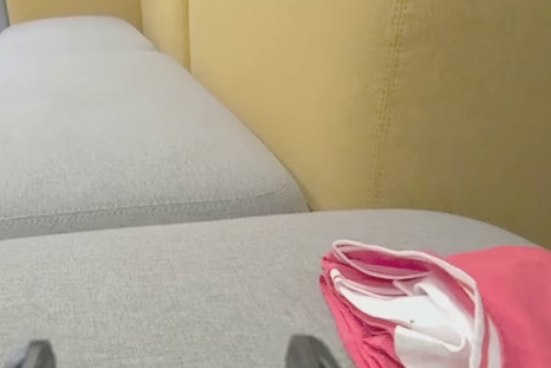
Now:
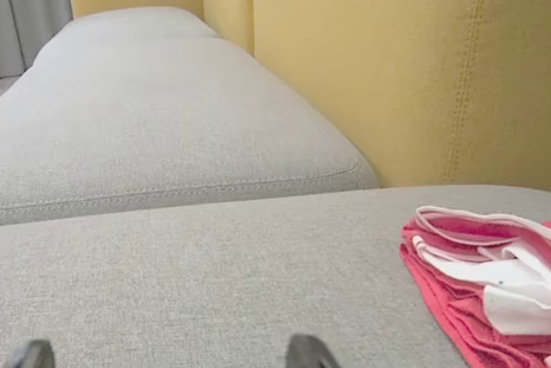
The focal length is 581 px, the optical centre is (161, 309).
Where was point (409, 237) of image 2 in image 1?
[327, 269]
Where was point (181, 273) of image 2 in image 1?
[99, 307]
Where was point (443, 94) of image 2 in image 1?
[366, 118]
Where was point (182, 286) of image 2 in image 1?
[100, 322]
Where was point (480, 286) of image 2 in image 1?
[392, 325]
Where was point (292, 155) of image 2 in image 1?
[222, 175]
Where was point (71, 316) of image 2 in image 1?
out of view
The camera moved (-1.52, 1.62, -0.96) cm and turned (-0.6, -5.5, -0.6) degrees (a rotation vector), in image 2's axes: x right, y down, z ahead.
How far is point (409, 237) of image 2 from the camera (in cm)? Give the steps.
In image 1: (327, 269)
Lens distortion: small
With the camera's turn undone = (327, 269) rotated by (0.6, 5.5, 0.6) degrees = (390, 264)
Shift in y = 264 - 237 = 27 px
Pixels from centre = 264 - 309 = -45 px
Depth = (focal length · move down - pixels from centre · move ahead) / shift = (581 · 1.62 - (-45) · (-0.96)) / 27 = (941.22 - 43.2) / 27 = 898.02 / 27 = 33.3 cm
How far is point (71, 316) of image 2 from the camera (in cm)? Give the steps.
In image 1: out of view, so can't triangulate
Depth by eye ≈ 31.0 cm
